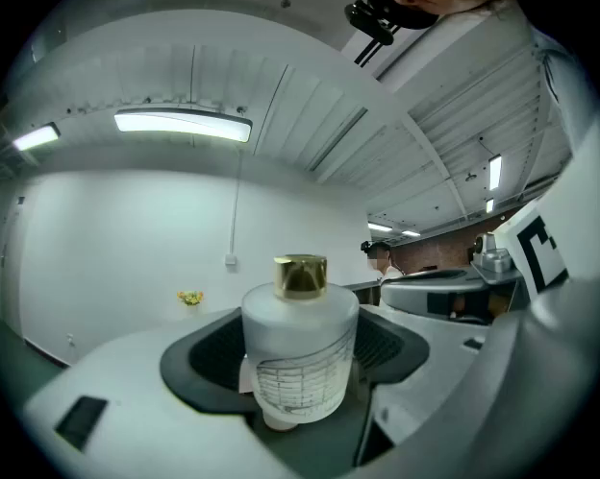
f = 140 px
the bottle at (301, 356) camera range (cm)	7.4
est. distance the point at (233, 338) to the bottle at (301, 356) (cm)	4.9
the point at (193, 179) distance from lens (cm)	119.9
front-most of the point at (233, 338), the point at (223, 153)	point at (233, 338)
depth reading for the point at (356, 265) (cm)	193.3
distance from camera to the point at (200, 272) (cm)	107.1
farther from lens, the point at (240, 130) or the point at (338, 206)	point at (338, 206)
